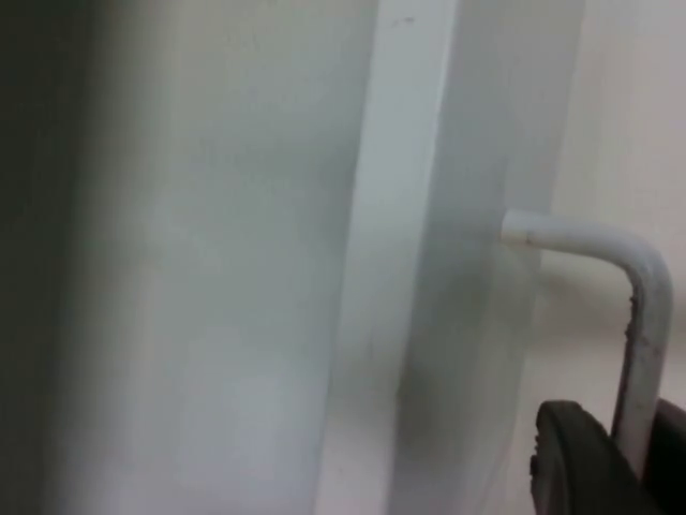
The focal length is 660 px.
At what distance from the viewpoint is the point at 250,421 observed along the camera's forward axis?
215 millimetres

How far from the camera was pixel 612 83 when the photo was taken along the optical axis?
16.2 centimetres

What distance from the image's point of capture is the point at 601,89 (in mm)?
164

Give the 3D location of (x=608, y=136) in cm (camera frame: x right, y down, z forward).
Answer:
(6.4, -3.3, 16.3)

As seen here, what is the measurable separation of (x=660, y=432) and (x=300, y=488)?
0.128 m

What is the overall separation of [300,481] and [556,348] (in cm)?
9.1

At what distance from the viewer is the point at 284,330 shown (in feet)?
0.690

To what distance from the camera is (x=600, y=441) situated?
0.100 meters

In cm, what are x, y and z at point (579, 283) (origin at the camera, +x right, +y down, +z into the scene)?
(5.9, 0.4, 16.9)

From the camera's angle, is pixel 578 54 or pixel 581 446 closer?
pixel 581 446

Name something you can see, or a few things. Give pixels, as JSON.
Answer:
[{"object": "drawer handle", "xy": [643, 323]}]

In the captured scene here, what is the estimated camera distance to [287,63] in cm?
20.2

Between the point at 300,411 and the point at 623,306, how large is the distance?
100 mm

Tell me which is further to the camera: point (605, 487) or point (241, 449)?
point (241, 449)

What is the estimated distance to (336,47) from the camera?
19.6cm

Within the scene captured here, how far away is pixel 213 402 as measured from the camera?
21.9 cm

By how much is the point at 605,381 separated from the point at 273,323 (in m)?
0.099

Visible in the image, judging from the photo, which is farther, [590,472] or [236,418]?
[236,418]
